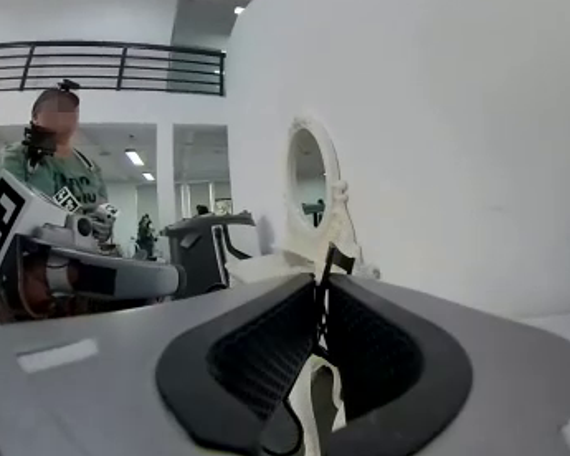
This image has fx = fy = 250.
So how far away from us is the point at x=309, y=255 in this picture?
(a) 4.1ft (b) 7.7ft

(a)

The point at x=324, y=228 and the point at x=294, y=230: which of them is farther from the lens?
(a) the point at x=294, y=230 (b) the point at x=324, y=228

(a)

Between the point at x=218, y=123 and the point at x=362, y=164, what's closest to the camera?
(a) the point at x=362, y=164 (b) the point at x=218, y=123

(a)

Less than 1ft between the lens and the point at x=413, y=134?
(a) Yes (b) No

(b)

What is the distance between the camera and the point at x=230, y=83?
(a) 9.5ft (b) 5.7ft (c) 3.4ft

(a)

